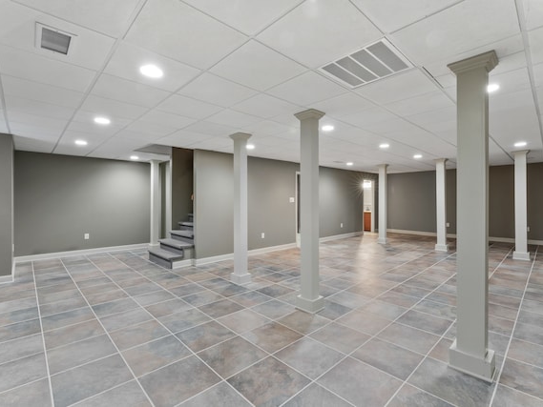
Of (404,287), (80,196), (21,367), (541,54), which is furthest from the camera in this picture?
(80,196)

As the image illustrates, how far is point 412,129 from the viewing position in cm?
451

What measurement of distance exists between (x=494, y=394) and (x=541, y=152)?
7.19 metres

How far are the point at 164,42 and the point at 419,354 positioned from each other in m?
3.50

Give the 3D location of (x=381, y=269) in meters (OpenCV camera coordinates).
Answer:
(2.35, 1.41, 5.75)

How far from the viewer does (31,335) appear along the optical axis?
3.06 meters

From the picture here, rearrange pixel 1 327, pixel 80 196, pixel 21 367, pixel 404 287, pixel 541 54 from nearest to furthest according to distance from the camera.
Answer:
pixel 541 54, pixel 21 367, pixel 1 327, pixel 404 287, pixel 80 196

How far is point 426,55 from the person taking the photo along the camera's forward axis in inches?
85.9

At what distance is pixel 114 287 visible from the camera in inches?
186

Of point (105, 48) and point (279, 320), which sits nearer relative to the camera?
point (105, 48)

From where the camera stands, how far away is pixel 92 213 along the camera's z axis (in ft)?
24.9

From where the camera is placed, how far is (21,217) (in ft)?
21.8

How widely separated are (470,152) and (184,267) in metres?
5.50

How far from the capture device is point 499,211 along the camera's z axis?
9.30m

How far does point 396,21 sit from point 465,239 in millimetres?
1776

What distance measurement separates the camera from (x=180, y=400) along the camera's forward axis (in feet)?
6.61

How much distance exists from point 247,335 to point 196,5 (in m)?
2.95

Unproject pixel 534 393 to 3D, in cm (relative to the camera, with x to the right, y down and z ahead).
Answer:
(202, 145, 202)

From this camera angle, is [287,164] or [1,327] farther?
[287,164]

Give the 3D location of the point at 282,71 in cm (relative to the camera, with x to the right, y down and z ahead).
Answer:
(11, -121, 249)

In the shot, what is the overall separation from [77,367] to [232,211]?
4575 millimetres

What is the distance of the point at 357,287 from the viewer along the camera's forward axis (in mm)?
4573

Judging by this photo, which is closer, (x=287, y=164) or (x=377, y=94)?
(x=377, y=94)
